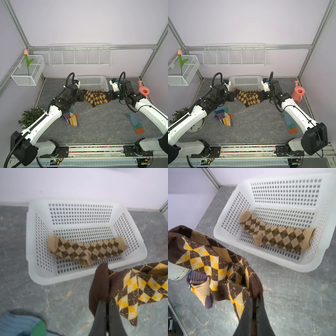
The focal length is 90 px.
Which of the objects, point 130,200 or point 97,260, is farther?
point 130,200

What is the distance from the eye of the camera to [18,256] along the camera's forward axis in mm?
363

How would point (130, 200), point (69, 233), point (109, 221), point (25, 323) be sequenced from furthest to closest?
point (130, 200), point (109, 221), point (69, 233), point (25, 323)

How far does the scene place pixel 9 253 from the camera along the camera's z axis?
36.5 cm

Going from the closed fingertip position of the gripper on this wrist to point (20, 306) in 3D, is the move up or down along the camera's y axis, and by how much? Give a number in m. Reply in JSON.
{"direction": "down", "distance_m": 0.089}

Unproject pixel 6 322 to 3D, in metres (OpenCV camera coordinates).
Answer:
(-0.181, 0.159, 0.276)

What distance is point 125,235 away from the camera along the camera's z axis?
37.9 cm

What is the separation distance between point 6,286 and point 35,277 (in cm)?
14.4

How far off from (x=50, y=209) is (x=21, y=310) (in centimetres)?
29.8

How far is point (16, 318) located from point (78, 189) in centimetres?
47.5

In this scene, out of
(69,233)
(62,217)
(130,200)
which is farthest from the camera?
(130,200)

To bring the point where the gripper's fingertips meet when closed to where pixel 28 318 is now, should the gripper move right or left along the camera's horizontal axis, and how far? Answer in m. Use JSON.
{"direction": "left", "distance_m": 0.155}

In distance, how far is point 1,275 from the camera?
1.097ft

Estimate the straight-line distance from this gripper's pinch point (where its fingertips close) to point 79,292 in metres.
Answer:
0.244

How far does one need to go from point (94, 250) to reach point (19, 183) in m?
0.368

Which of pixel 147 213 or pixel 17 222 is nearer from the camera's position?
pixel 17 222

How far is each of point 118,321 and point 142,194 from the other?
652 millimetres

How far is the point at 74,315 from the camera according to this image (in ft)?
0.964

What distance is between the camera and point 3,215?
42.6cm

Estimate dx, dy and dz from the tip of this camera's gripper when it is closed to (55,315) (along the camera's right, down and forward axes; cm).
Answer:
(-9.9, 11.9, 20.0)

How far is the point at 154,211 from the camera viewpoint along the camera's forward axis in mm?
568

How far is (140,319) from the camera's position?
0.970ft

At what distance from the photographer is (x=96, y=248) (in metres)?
0.379

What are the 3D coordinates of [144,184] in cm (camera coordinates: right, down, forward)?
(32.6, -34.6, 44.8)

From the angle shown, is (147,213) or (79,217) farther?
(147,213)

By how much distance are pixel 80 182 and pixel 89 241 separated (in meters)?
0.246

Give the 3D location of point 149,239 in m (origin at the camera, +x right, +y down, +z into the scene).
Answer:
(0.364, -0.065, 0.458)
